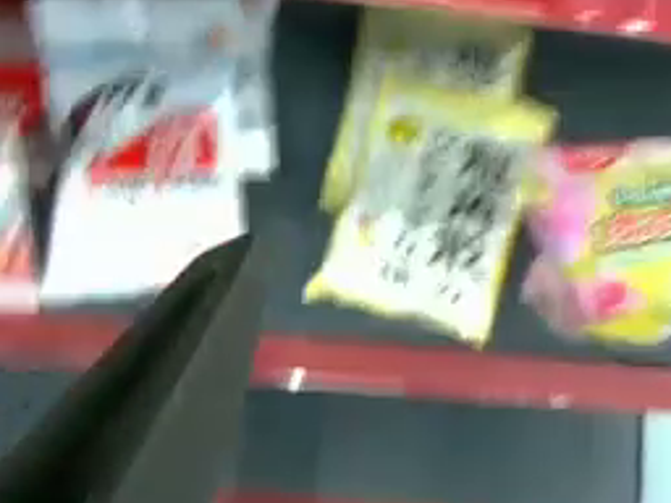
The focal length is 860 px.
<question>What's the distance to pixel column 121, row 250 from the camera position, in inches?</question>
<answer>25.5 in.</answer>
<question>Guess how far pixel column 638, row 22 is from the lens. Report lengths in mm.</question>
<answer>247 mm.</answer>
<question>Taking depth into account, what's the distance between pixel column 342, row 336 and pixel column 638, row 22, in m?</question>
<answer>0.414 m.</answer>
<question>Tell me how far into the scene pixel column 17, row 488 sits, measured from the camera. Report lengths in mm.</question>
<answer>84 mm.</answer>
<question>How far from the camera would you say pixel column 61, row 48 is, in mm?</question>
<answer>675 mm.</answer>
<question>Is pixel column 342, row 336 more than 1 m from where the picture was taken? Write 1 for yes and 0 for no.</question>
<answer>0</answer>
